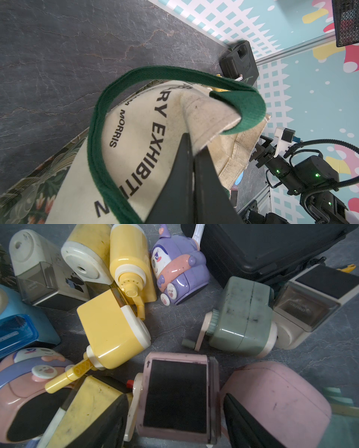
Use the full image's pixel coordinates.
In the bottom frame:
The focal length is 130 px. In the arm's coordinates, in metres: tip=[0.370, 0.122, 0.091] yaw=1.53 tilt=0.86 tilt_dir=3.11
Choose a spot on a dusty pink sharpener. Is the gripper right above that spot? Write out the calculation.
Dusty pink sharpener: at (176, 394)
Where the gripper would land: (177, 405)
Offset right in the image: about 0.000 m
Offset up in the image: about 0.008 m
Image right, in the arm's axes = (cos(yaw), sin(yaw)) = (cos(1.53), sin(1.53)) = (0.041, 0.999)
Image up, in the arm's axes = (-sin(yaw), cos(yaw)) = (-0.999, 0.041)
Move = offset right * image right + offset up * image up = 0.000 * (0.041, 0.999) + 0.008 * (-0.999, 0.041) = (-0.008, 0.000) m
New position = tip + move = (0.370, 0.122) + (-0.008, 0.000) = (0.362, 0.122) m
Length of the move = sqrt((-0.008)^2 + 0.000^2) = 0.008 m
Lined up (within 0.02 m)? 0.008 < 0.02, so yes
